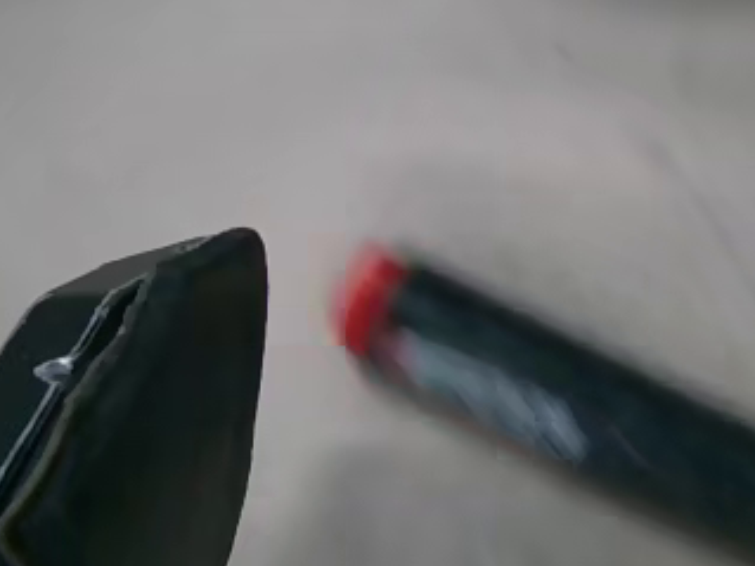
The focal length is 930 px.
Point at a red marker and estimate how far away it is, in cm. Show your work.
Location: (661, 453)
Edges: (696, 533), (749, 425)
Apparent size = √((749 − 696)² + (533 − 425)²) = 120 px
True size ≈ 1.6 cm
Depth = focal length × true size / apparent size = 930 × 1.6 / 120 = 12.4 cm
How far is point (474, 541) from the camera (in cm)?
12.4
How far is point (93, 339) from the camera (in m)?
0.067
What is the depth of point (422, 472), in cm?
12.8
